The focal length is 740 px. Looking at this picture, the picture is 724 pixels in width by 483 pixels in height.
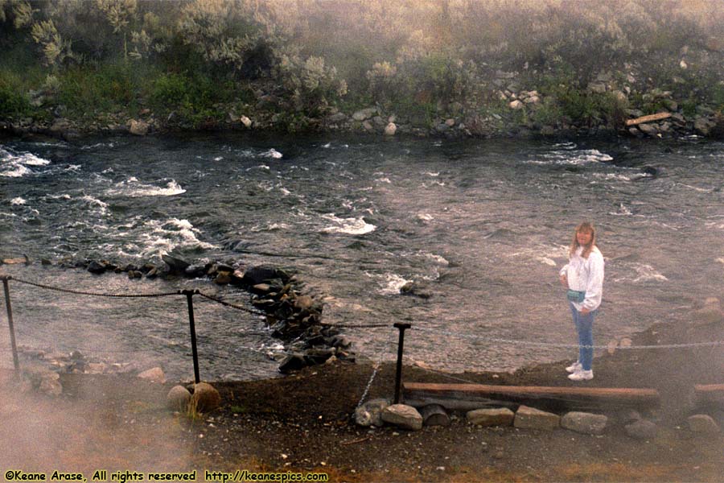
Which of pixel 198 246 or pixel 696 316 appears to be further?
pixel 198 246

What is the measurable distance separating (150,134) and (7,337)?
59.6 ft

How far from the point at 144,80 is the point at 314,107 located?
802 centimetres

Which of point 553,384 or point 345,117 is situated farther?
point 345,117

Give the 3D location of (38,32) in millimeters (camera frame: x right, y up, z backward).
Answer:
(-14740, 9503, -33750)

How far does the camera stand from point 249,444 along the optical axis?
28.4 feet

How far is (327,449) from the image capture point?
8602 millimetres

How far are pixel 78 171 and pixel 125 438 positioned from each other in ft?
57.4

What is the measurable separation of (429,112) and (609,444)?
2291 centimetres

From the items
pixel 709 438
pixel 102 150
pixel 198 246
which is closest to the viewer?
pixel 709 438

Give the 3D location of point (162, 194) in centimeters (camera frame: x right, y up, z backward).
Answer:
(-587, 138, -2178)

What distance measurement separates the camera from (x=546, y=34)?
33375mm

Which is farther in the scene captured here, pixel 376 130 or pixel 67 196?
pixel 376 130

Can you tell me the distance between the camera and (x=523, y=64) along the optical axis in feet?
108

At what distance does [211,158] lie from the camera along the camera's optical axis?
2580 cm

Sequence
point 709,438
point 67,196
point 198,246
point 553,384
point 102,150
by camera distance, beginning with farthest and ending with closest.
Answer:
1. point 102,150
2. point 67,196
3. point 198,246
4. point 553,384
5. point 709,438

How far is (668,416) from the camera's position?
906cm

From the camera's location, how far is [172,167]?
977 inches

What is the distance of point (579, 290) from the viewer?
10125mm

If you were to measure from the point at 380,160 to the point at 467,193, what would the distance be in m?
4.79

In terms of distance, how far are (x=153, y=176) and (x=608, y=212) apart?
1384 centimetres

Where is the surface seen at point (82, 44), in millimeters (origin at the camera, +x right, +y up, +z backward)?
(-13009, 9153, -34500)

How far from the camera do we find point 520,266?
16.2 meters
